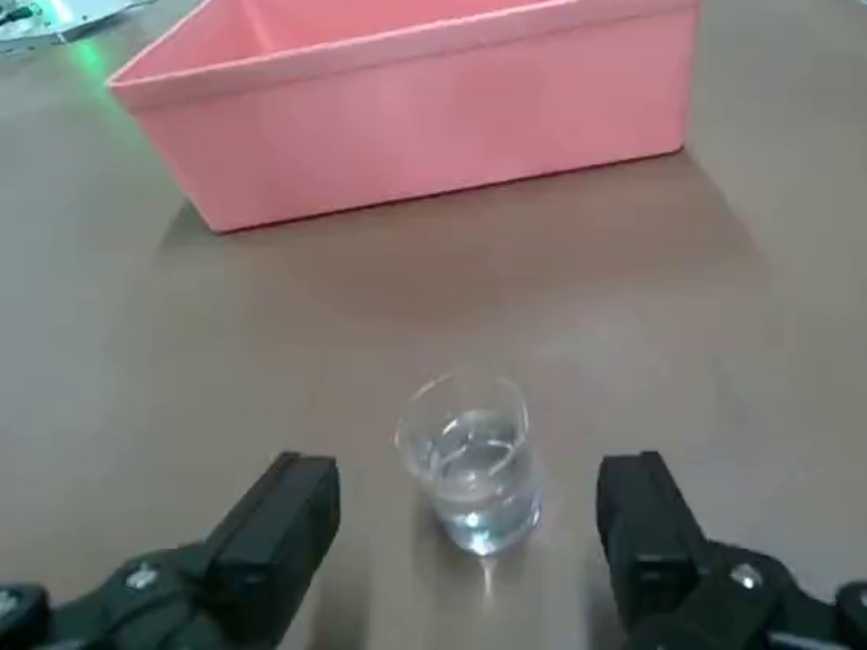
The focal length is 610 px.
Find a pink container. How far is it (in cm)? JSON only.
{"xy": [429, 128], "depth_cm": 34.3}
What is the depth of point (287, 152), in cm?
34.6
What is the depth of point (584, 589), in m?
0.18
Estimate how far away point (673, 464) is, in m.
0.21
